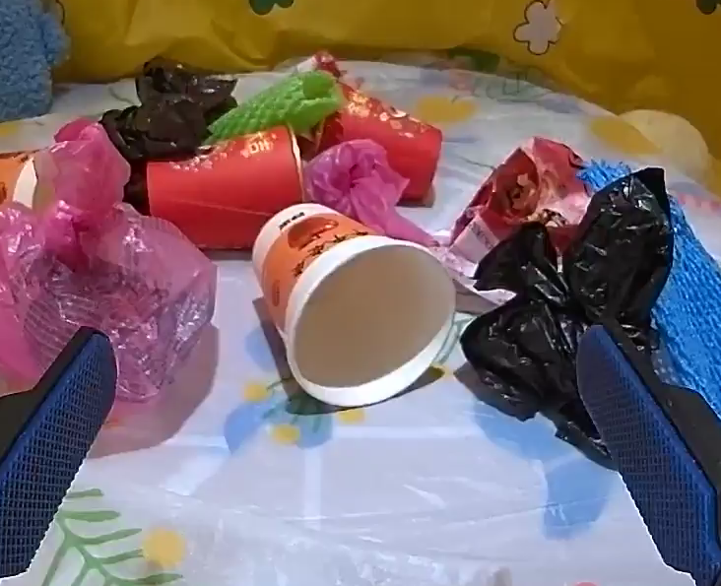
Find the depth of point 484,460. I need it in millimetres. A rough figure will do.
Answer:
225 millimeters.
Which one is closer to the lens, point 591,126 or point 241,323, in this image?
Answer:
Point 241,323.
Let me know the depth of point 437,585. I need it in millimetres. A rough figure will do.
Answer:
174 millimeters.
How far is point 379,238 from where the picture was taken (millimetres)? A rough figure will do.
Answer:
227 millimeters.
In this picture, how far from the camera is point 311,440 (millimetres)? A rough figure will do.
Answer:
229 millimeters.
